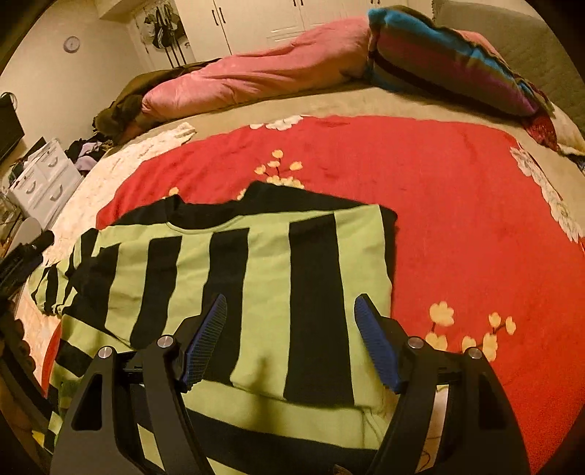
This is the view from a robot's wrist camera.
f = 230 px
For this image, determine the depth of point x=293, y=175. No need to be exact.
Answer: Depth: 282 mm.
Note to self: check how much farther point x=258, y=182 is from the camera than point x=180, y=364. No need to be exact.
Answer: Roughly 199 mm farther from the camera.
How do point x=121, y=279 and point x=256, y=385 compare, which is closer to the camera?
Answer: Point x=256, y=385, by the look of it.
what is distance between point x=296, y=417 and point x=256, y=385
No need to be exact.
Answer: Close to 37 mm.
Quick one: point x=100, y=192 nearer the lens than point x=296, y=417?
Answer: no
